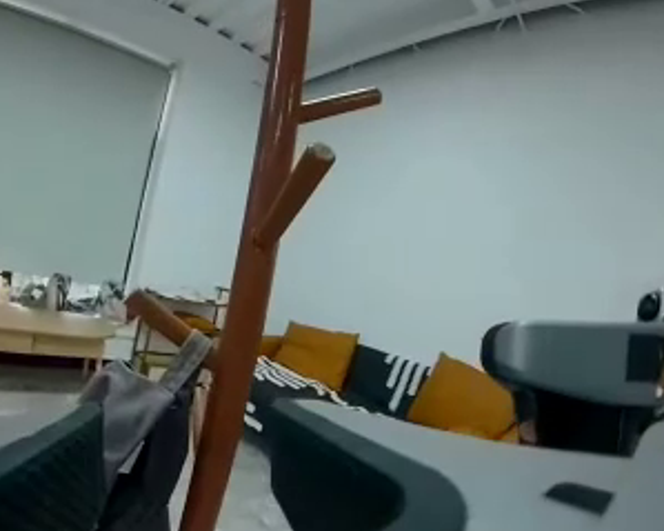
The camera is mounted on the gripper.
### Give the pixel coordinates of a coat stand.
(x=263, y=252)

